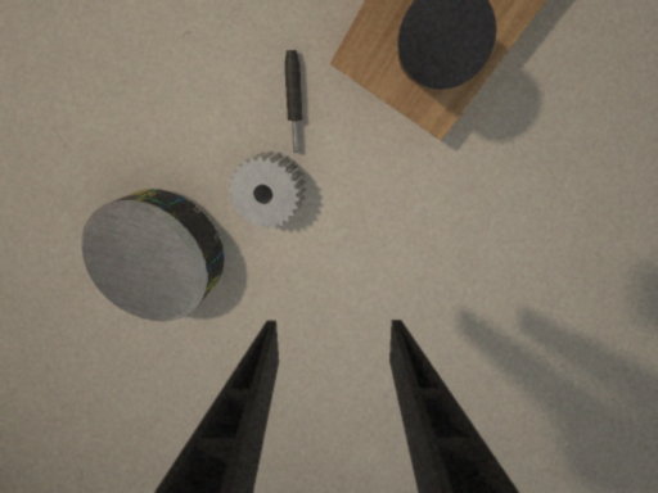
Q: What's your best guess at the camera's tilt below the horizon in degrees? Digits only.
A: 65
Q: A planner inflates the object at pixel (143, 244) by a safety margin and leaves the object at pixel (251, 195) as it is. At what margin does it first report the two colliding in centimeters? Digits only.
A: 2.8
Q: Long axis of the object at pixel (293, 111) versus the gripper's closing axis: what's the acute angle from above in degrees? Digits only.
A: 90
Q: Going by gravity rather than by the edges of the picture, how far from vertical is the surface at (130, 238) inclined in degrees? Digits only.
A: 90
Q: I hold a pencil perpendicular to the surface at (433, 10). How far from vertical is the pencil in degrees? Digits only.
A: 0
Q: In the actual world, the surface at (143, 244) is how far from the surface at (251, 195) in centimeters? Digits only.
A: 7.3
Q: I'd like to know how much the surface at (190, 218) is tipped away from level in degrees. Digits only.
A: 90
